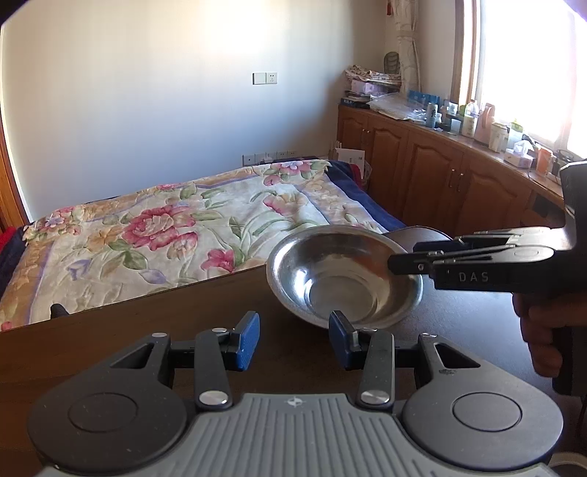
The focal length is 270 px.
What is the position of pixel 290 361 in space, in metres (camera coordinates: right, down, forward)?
(-0.005, 0.082, 0.194)

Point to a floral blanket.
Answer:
(165, 235)

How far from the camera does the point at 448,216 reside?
1238mm

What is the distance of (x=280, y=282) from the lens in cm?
20.6

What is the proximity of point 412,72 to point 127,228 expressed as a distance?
6.266ft

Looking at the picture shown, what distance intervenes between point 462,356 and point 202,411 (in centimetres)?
8.1

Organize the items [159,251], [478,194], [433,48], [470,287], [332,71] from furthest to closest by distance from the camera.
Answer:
[332,71]
[433,48]
[478,194]
[159,251]
[470,287]

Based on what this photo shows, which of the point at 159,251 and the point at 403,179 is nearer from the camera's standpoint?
the point at 159,251

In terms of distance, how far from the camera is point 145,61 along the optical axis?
1.179m

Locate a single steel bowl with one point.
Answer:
(345,279)

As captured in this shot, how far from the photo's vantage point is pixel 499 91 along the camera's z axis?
1085 mm

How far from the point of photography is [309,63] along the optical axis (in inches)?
63.06

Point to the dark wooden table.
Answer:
(147, 330)

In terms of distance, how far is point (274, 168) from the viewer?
1178 mm

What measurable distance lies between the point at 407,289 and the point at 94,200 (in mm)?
2066

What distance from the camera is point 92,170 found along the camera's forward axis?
1404 mm

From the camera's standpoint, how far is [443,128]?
4.158 feet

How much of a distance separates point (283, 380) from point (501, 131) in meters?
1.460

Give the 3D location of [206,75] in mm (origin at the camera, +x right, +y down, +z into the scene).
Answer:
(-594, -1149, 1411)

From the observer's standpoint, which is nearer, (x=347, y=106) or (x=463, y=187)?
(x=463, y=187)
